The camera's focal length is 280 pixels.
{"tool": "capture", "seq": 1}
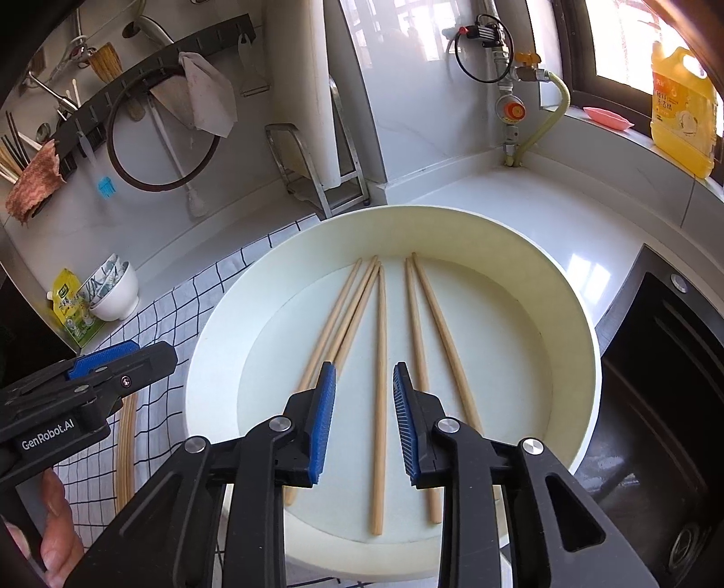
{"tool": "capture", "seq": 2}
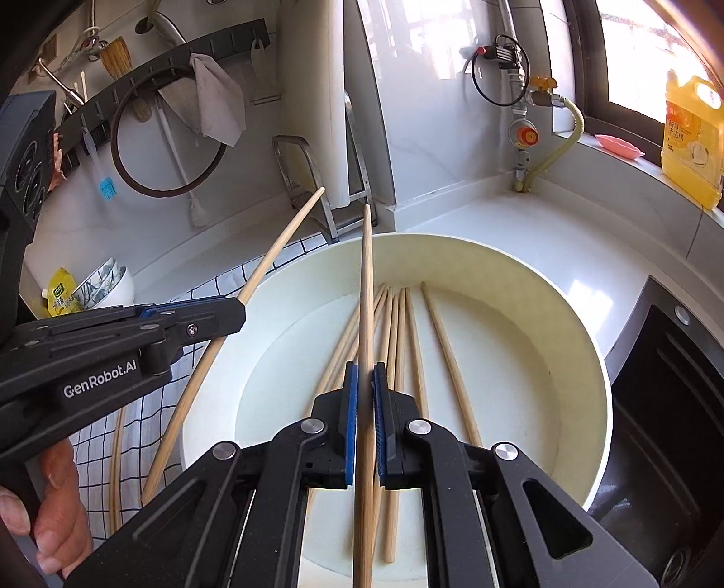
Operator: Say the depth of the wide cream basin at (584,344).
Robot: It's about 5.6 inches away.
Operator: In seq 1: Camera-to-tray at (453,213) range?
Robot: Maybe 9.2 inches.
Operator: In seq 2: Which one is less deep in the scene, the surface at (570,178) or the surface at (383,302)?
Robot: The surface at (383,302) is closest.
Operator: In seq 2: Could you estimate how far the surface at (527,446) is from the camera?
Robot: About 5.9 inches.
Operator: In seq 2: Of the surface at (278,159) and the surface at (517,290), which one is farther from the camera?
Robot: The surface at (278,159), it's more distant.
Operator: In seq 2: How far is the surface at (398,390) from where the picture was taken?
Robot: I'd estimate 7.8 inches.
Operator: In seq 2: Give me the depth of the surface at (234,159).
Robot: I'd say 17.6 inches.
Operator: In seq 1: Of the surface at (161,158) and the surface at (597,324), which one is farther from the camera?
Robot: The surface at (161,158), it's more distant.
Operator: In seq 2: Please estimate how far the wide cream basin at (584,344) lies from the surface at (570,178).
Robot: Somewhere around 16.0 inches.
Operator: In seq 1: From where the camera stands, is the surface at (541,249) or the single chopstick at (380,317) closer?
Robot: The surface at (541,249), by the look of it.
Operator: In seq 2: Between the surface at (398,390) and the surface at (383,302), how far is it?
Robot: Just about 3.7 inches.
